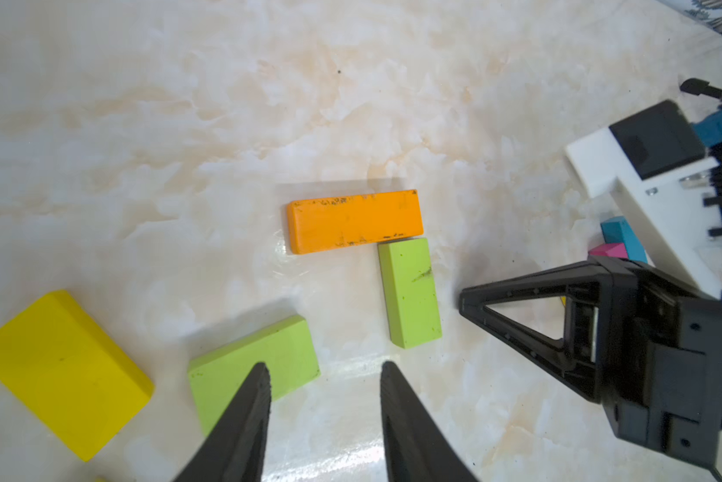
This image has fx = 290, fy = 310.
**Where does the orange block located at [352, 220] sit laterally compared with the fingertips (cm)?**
Approximately 1.5 centimetres right.

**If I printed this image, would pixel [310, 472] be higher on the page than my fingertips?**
No.

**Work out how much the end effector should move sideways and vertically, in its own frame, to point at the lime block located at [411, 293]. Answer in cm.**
To line the gripper up with the lime block located at [411, 293] in its own frame, it should move 5.2 centimetres right and 3.4 centimetres down.

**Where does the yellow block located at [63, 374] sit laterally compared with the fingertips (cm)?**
Approximately 10.8 centimetres left.

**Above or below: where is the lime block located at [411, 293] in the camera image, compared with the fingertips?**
In the camera image, the lime block located at [411, 293] is above the fingertips.

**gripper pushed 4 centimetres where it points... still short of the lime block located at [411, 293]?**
Yes.

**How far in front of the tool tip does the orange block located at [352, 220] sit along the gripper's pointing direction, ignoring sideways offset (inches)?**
The orange block located at [352, 220] is 3.6 inches ahead.

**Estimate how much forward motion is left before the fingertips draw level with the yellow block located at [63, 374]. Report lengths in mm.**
About 16 millimetres along the axis.

